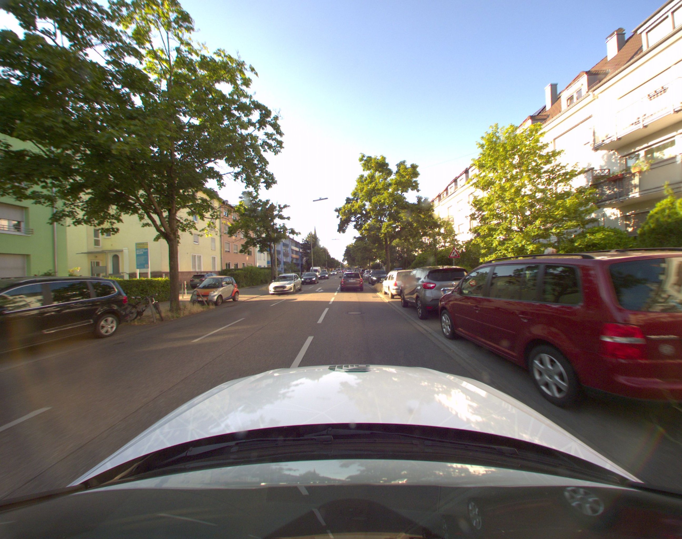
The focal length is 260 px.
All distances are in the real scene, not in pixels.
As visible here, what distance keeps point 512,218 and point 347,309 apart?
34.4 ft

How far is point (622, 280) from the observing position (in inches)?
91.9

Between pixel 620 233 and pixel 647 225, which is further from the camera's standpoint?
pixel 620 233

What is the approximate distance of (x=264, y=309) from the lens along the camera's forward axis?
439 inches

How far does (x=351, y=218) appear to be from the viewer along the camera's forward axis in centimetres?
1944

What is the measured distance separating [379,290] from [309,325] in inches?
438

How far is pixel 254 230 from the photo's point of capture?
24228 millimetres

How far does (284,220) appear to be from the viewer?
2503cm

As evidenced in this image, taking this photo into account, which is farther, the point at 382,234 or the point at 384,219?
the point at 384,219

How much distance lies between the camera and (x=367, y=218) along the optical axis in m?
19.5

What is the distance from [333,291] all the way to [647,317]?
58.2 ft

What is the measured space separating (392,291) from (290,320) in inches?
257

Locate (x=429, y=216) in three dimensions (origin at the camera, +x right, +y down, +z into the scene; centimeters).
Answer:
(614, -372, 1881)

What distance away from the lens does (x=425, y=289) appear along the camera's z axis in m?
7.38

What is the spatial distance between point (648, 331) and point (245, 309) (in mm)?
11887

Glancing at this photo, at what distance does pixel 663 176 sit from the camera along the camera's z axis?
34.3 ft

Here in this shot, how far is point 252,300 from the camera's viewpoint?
1595 centimetres

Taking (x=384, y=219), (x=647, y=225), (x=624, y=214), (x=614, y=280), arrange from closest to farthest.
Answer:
(x=614, y=280) → (x=647, y=225) → (x=624, y=214) → (x=384, y=219)

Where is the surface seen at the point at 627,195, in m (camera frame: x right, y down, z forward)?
(13.01, -3.31, 11.78)

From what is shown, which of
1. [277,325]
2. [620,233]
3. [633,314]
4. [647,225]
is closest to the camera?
[633,314]

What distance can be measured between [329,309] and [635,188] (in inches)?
580

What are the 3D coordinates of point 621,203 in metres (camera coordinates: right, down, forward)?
(13.57, -3.12, 12.54)

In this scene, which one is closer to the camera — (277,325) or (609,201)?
(277,325)
